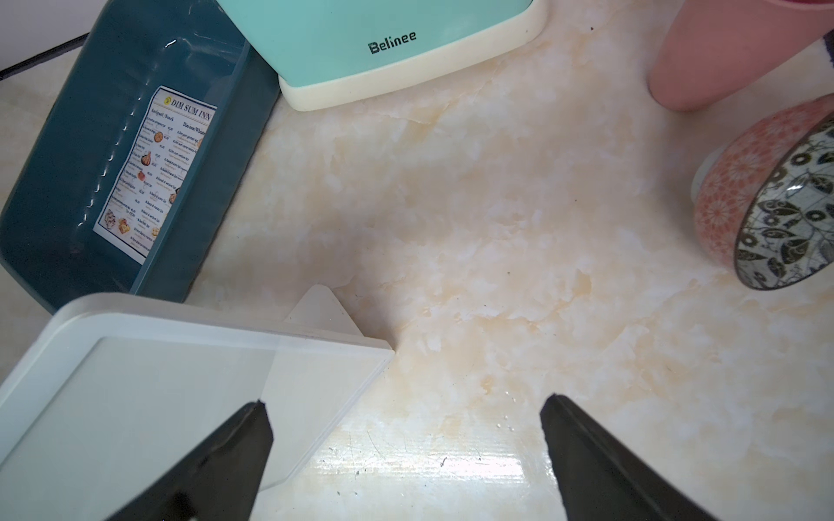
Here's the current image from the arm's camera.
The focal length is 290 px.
Would lifting the patterned bowl at pixel column 739, row 212 straight up in the picture leave it on the right side of the image?
Answer:
Yes
If someone looks at a mirrored copy of this photo, which side, left or right, should they search for the patterned bowl at pixel column 739, row 212?
Answer:
Left
